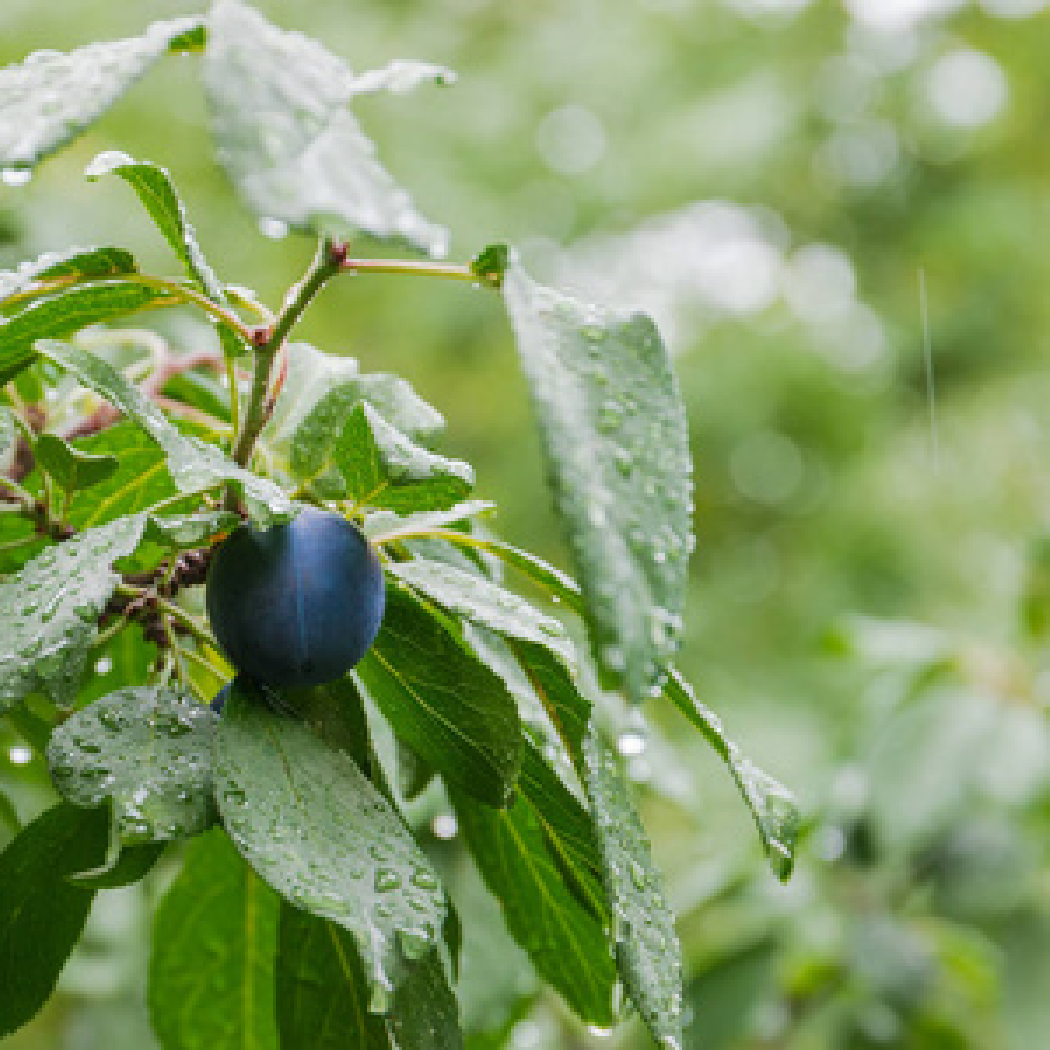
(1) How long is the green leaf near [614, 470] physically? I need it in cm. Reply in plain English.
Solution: I'd put the green leaf near [614, 470] at 5.7 cm.
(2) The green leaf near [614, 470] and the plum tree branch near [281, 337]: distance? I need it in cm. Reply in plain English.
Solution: The distance is about 7.5 cm.
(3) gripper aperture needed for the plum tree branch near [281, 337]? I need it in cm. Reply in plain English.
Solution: Roughly 0.5 cm.
